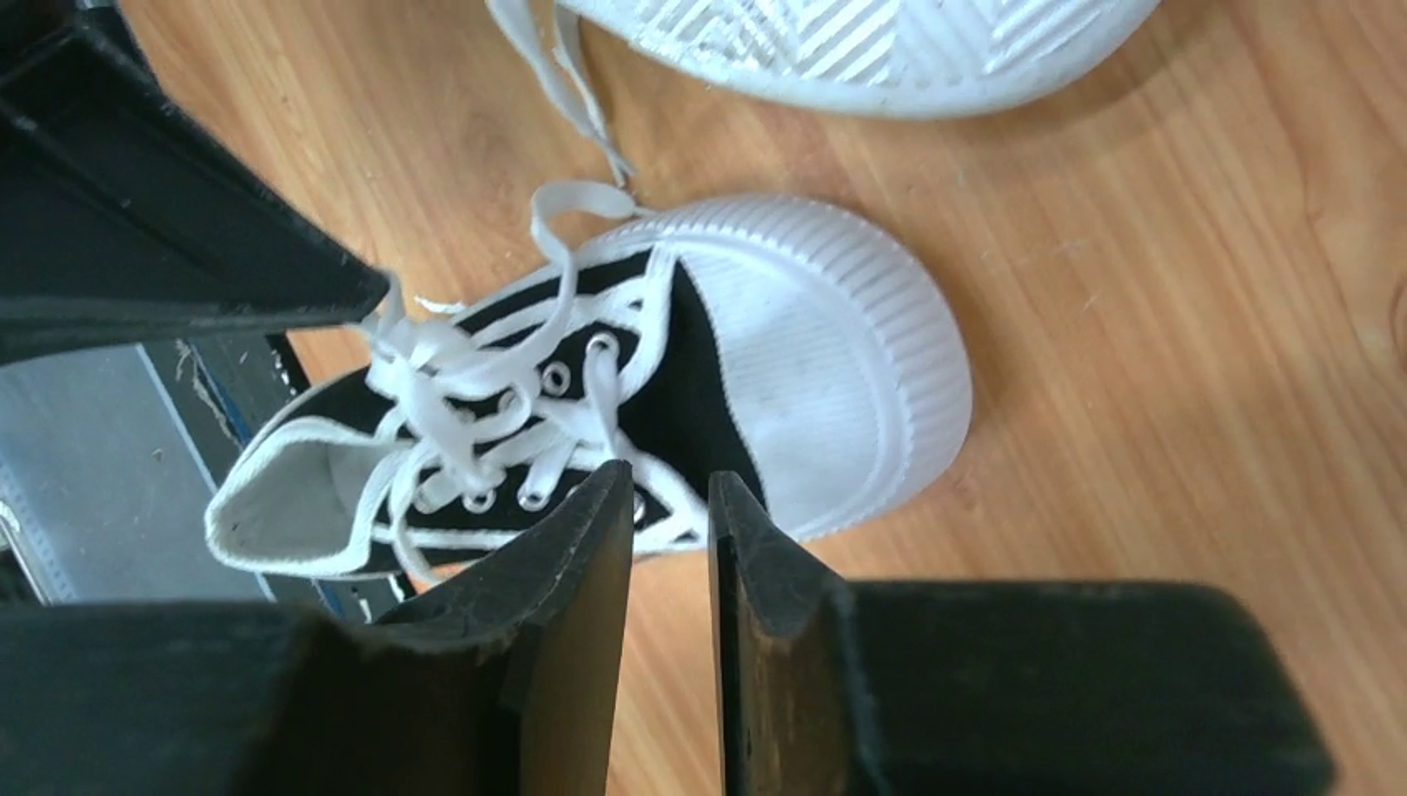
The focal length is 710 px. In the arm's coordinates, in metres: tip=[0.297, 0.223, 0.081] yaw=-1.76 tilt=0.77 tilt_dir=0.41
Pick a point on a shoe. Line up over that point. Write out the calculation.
Shoe: pixel (730, 340)
Going straight down, the gripper lands at: (731, 439)
Error right in the image ≈ -0.001 m
Error up in the image ≈ 0.024 m
Image right, in the arm's axes = (cos(yaw), sin(yaw)) = (cos(-1.76), sin(-1.76)) = (-0.188, -0.982)
Image up, in the arm's axes = (-sin(yaw), cos(yaw)) = (0.982, -0.188)
Move = error right × image right + error up × image up = -0.001 × (-0.188, -0.982) + 0.024 × (0.982, -0.188) = (0.024, -0.004) m
New position = tip + move = (0.297, 0.223) + (0.024, -0.004) = (0.321, 0.219) m
Distance to move = √(0.024² + (-0.004)²) = 0.024 m
Lined up already (within 0.02 m)? 0.024 ≥ 0.02, so no
